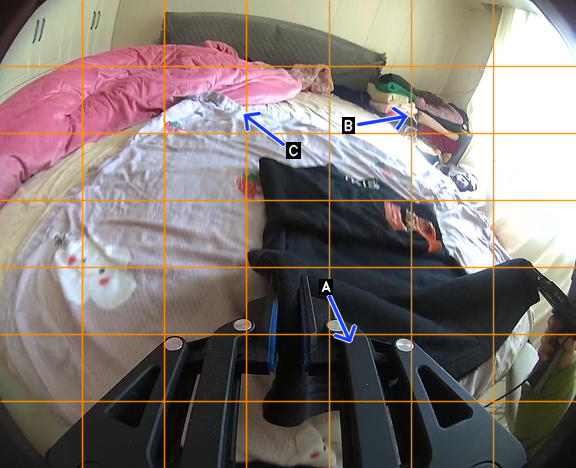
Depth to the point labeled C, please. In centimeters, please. about 58.7 centimeters
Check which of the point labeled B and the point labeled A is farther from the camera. the point labeled B
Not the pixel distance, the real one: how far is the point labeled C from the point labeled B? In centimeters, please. about 155.2 centimeters
